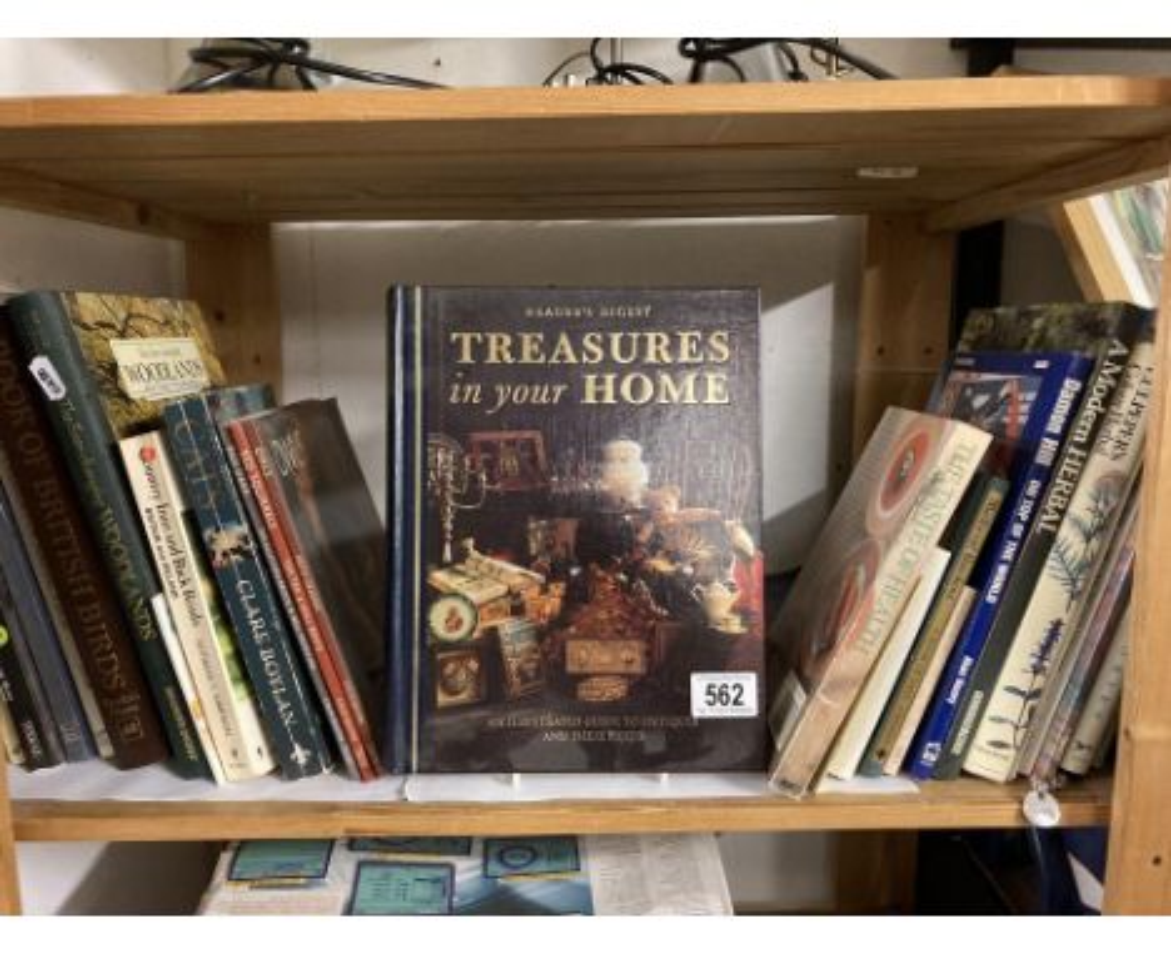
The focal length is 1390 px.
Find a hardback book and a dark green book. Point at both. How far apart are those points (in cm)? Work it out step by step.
Hardback book: pixel (574, 529), depth ~ 80.7 cm
Dark green book: pixel (243, 576), depth ~ 79.8 cm
Difference in the image plane ~ 19.2 cm
Depth difference = 80.7 - 79.8 = 0.9 cm
Distance = sqrt(difference in the image plane**2 + depth difference**2) = sqrt(19.2**2 + 0.9**2) = 19.2 cm
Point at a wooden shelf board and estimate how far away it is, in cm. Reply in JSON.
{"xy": [531, 817], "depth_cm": 79.6}
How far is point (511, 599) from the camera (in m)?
0.812
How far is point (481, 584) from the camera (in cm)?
81.0
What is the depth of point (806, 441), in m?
1.165
